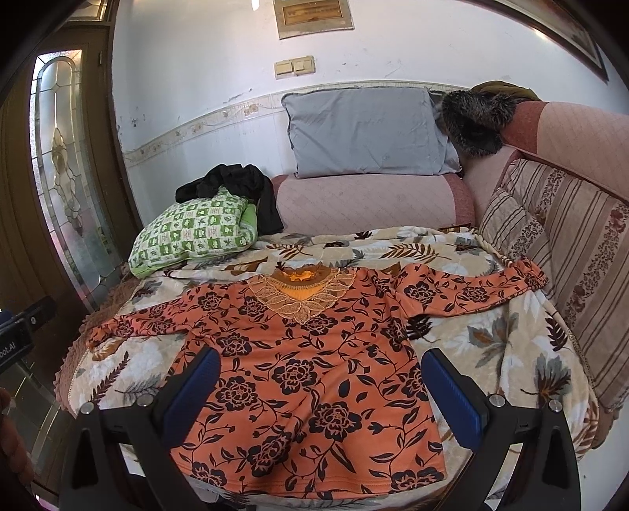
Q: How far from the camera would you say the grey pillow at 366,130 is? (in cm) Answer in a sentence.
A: The grey pillow at 366,130 lies at roughly 76.3 cm from the camera.
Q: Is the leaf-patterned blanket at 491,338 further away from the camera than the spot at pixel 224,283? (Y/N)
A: N.
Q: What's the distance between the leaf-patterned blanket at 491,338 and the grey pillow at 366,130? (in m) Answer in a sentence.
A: Between the leaf-patterned blanket at 491,338 and the grey pillow at 366,130, the distance is 0.785 m.
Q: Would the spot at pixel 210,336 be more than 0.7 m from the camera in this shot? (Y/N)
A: N.
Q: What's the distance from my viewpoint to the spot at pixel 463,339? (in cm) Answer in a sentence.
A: Measured from the camera, the spot at pixel 463,339 is 39.6 cm away.
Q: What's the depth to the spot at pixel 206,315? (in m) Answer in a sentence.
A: The spot at pixel 206,315 has a depth from the camera of 0.525 m.
